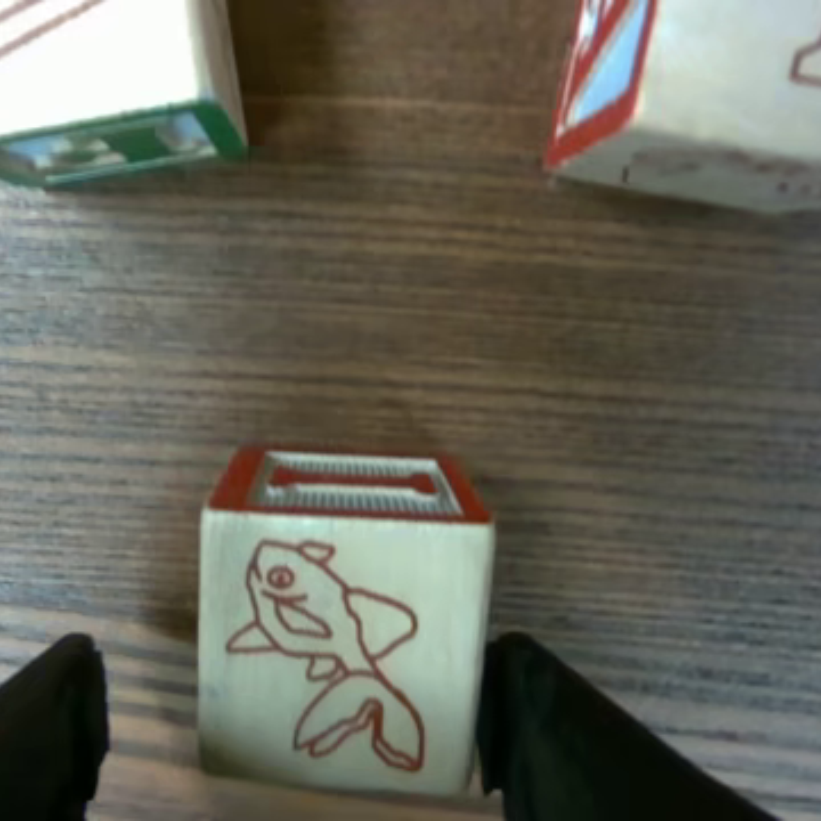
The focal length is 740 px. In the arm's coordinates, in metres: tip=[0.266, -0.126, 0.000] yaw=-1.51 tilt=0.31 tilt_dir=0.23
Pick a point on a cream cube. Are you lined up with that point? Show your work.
Cream cube: pixel (343, 534)
Going straight down, the gripper lands at: (294, 674)
Offset right in the picture: about 0.006 m
Offset up in the picture: about 0.024 m
Picture right, in the arm's axes = (cos(yaw), sin(yaw)) = (cos(-1.51), sin(-1.51)) = (0.061, -0.998)
Picture up, in the arm's axes = (-sin(yaw), cos(yaw)) = (0.998, 0.061)
Move = offset right * picture right + offset up * picture up = 0.006 * (0.061, -0.998) + 0.024 * (0.998, 0.061) = (0.024, -0.005) m
Goal = tip + move = (0.266, -0.126) + (0.024, -0.005) = (0.290, -0.131) m
Length of the move = sqrt(0.024^2 + (-0.005)^2) = 0.025 m
Lined up (within 0.02 m)? 0.025 >= 0.02, so no
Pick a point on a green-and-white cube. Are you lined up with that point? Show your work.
Green-and-white cube: pixel (64, 90)
Going straight down, the gripper lands at: (294, 674)
Offset right in the picture: about -0.020 m
Offset up in the picture: about 0.066 m
Picture right, in the arm's axes = (cos(yaw), sin(yaw)) = (cos(-1.51), sin(-1.51)) = (0.061, -0.998)
Picture up, in the arm's axes = (-sin(yaw), cos(yaw)) = (0.998, 0.061)
Move = offset right * picture right + offset up * picture up = -0.020 * (0.061, -0.998) + 0.066 * (0.998, 0.061) = (0.065, 0.024) m
Goal = tip + move = (0.266, -0.126) + (0.065, 0.024) = (0.331, -0.102) m
Length of the move = sqrt(0.065^2 + 0.024^2) = 0.069 m
Lined up (within 0.02 m)? 0.069 >= 0.02, so no
